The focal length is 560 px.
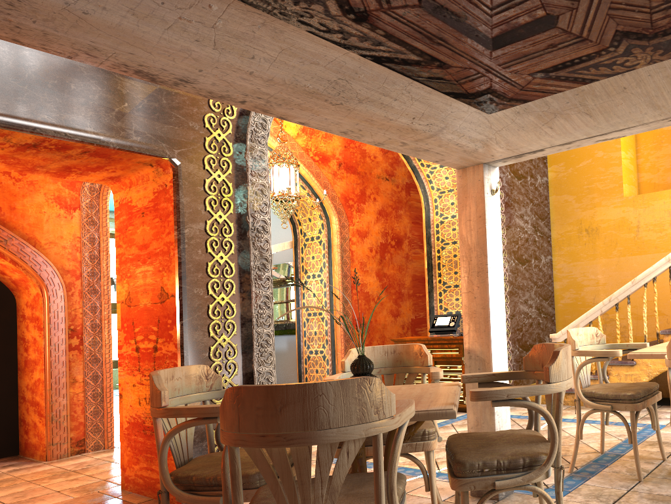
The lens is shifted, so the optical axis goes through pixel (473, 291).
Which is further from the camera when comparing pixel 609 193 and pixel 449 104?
pixel 609 193

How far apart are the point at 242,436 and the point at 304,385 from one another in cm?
29

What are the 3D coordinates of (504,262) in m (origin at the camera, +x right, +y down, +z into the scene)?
(0.50, -0.45, 8.33)

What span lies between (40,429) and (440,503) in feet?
17.0

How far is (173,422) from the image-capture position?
120 inches

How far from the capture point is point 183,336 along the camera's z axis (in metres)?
4.39

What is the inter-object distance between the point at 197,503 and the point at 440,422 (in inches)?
177

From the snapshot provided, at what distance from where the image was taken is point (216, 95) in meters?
2.61

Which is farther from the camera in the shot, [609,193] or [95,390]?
[609,193]

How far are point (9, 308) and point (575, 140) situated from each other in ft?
23.0

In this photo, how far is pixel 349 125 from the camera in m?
3.13

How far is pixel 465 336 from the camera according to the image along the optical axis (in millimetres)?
4213

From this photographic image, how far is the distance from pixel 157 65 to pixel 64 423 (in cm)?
580

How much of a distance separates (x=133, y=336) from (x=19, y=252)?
2569 mm

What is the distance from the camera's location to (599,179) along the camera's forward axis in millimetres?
9134

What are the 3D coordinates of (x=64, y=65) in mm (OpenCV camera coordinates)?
(-2803, -1545, 3820)

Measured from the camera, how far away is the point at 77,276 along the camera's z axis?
6.60 m

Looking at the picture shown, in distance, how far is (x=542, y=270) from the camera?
931 centimetres

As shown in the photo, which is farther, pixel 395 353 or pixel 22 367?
pixel 22 367

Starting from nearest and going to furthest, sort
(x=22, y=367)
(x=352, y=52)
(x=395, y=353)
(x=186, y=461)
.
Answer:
1. (x=352, y=52)
2. (x=186, y=461)
3. (x=395, y=353)
4. (x=22, y=367)

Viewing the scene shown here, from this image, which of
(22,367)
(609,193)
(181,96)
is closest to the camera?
(181,96)

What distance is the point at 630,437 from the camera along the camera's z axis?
4.37 metres

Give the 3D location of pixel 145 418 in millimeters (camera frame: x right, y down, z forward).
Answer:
(-2706, 1059, 4689)
